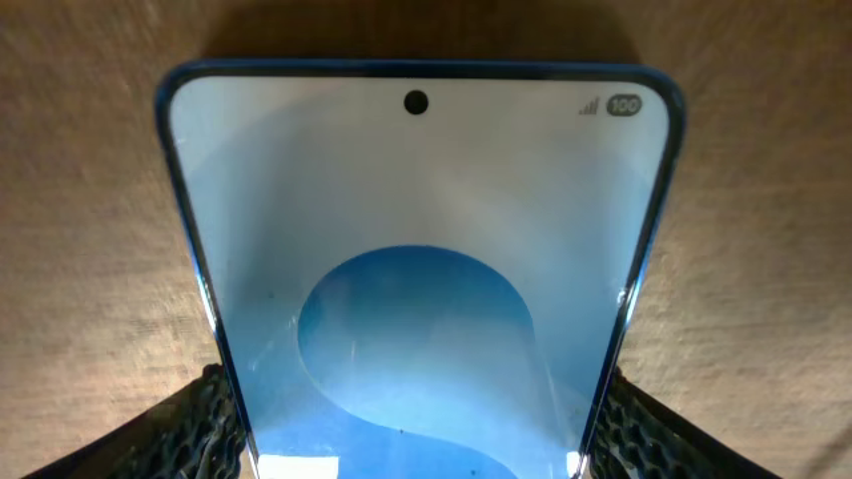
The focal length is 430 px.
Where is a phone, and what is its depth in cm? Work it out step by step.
Location: (421, 197)
Opposite edges: (197, 269), (642, 269)
Apparent size = 642 - 197 = 445 px
Actual size ≈ 7.5 cm
Distance from the camera = focal length * actual size / apparent size = 430 * 7.5 / 445 = 7.2 cm
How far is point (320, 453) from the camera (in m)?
0.095
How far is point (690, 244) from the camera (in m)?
0.081
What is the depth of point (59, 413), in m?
0.107
